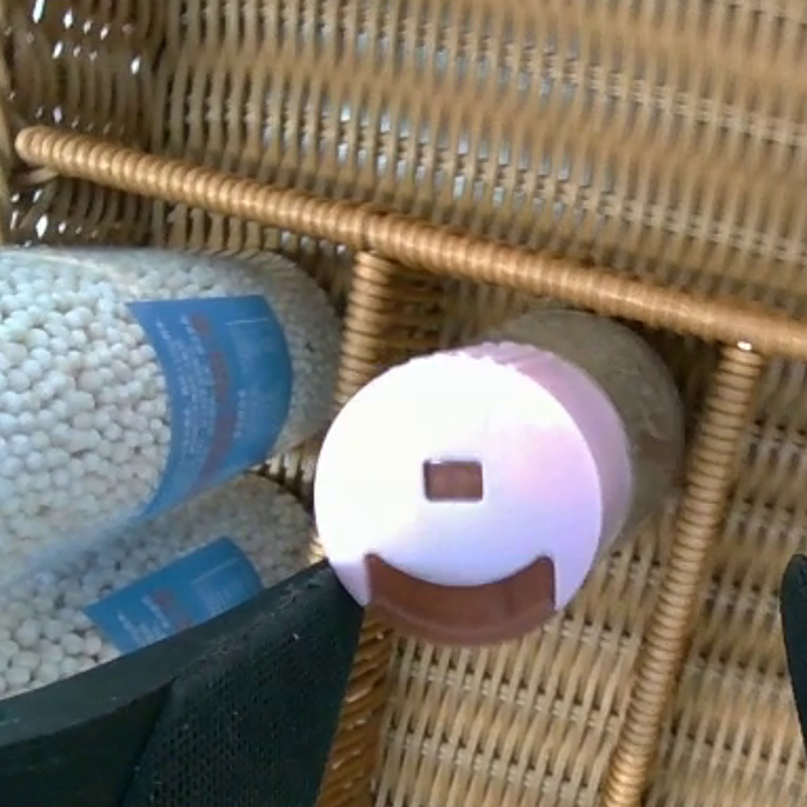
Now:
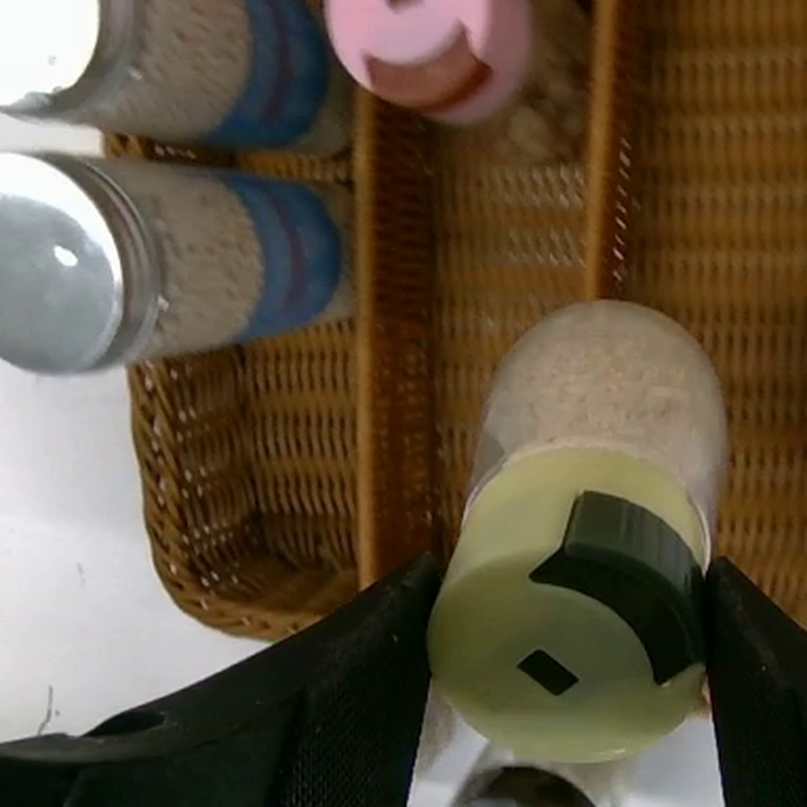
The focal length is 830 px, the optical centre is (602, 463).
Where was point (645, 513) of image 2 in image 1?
moved
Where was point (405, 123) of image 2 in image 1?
hidden
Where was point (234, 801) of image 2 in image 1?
on the gripper
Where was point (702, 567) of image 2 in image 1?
on the gripper
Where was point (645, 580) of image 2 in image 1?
moved
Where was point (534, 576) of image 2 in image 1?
moved
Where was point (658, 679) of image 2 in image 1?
moved
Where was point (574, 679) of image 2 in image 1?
moved
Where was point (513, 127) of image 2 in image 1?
hidden
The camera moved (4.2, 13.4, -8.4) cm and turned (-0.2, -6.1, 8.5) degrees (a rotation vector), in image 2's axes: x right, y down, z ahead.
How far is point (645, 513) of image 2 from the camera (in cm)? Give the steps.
Match in image 1: it moved, so can't triangulate
Estimated depth ≈ 13.8 cm
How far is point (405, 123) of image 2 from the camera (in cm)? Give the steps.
Match in image 1: hidden, so can't triangulate
Estimated depth ≈ 30.5 cm
